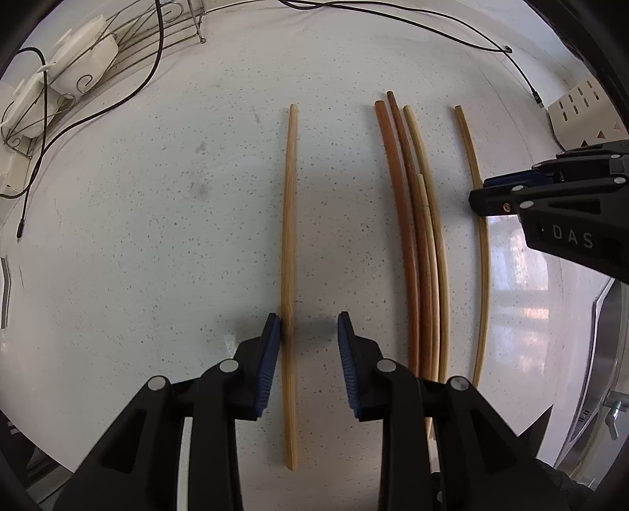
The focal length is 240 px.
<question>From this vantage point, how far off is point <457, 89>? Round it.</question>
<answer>roughly 15 cm</answer>
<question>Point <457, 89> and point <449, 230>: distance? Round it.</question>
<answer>roughly 15 cm</answer>
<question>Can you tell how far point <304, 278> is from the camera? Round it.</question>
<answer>roughly 13 cm</answer>
